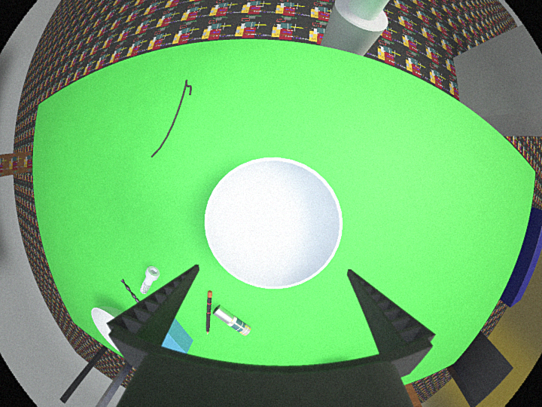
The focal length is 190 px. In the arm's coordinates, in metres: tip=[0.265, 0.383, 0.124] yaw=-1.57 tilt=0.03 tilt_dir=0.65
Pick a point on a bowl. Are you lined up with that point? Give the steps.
Bowl: pixel (273, 223)
Where the gripper would land: (276, 221)
Gap right in the image ≈ -0.004 m
Gap up in the image ≈ -0.003 m
Image right, in the arm's axes = (cos(yaw), sin(yaw)) = (cos(-1.57), sin(-1.57)) = (0.001, -1.000)
Image up, in the arm's axes = (-sin(yaw), cos(yaw)) = (1.000, 0.001)
Move = gap right × image right + gap up × image up = -0.004 × (0.001, -1.000) + (-0.003) × (1.000, 0.001) = (-0.003, 0.004) m
Target = tip + move = (0.265, 0.383) + (-0.003, 0.004) = (0.262, 0.387) m
Distance to move = √((-0.003)² + 0.004²) = 0.005 m
Lined up (within 0.02 m)? 0.005 < 0.02, so yes
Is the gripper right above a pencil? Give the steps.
Pencil: pixel (208, 310)
Where the gripper would land: (276, 221)
Gap right in the image ≈ -0.110 m
Gap up in the image ≈ -0.168 m
Image right, in the arm's axes = (cos(yaw), sin(yaw)) = (cos(-1.57), sin(-1.57)) = (0.001, -1.000)
Image up, in the arm's axes = (-sin(yaw), cos(yaw)) = (1.000, 0.001)
Move = gap right × image right + gap up × image up = -0.110 × (0.001, -1.000) + (-0.168) × (1.000, 0.001) = (-0.168, 0.110) m
Target = tip + move = (0.265, 0.383) + (-0.168, 0.110) = (0.097, 0.493) m
Distance to move = √((-0.168)² + 0.110²) = 0.201 m
Lined up (within 0.02 m)? 0.201 ≥ 0.02, so no
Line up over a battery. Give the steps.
Battery: pixel (231, 320)
Where the gripper would land: (276, 221)
Gap right in the image ≈ -0.067 m
Gap up in the image ≈ -0.173 m
Image right, in the arm's axes = (cos(yaw), sin(yaw)) = (cos(-1.57), sin(-1.57)) = (0.001, -1.000)
Image up, in the arm's axes = (-sin(yaw), cos(yaw)) = (1.000, 0.001)
Move = gap right × image right + gap up × image up = -0.067 × (0.001, -1.000) + (-0.173) × (1.000, 0.001) = (-0.173, 0.067) m
Target = tip + move = (0.265, 0.383) + (-0.173, 0.067) = (0.092, 0.450) m
Distance to move = √((-0.173)² + 0.067²) = 0.186 m
Already lined up (within 0.02 m)? 0.186 ≥ 0.02, so no
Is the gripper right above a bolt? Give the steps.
Bolt: pixel (150, 276)
Where the gripper would land: (276, 221)
Gap right in the image ≈ -0.202 m
Gap up in the image ≈ -0.103 m
Image right, in the arm's axes = (cos(yaw), sin(yaw)) = (cos(-1.57), sin(-1.57)) = (0.001, -1.000)
Image up, in the arm's axes = (-sin(yaw), cos(yaw)) = (1.000, 0.001)
Move = gap right × image right + gap up × image up = -0.202 × (0.001, -1.000) + (-0.103) × (1.000, 0.001) = (-0.103, 0.202) m
Target = tip + move = (0.265, 0.383) + (-0.103, 0.202) = (0.162, 0.585) m
Distance to move = √((-0.103)² + 0.202²) = 0.227 m
Lined up (within 0.02 m)? 0.227 ≥ 0.02, so no
